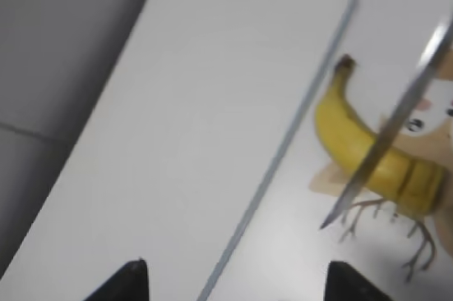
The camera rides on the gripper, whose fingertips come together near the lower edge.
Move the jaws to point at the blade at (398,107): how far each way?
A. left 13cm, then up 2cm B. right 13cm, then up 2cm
B. right 13cm, then up 2cm
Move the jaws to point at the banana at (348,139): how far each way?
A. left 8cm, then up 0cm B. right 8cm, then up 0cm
B. right 8cm, then up 0cm
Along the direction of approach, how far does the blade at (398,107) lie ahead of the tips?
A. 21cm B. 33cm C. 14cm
A. 21cm
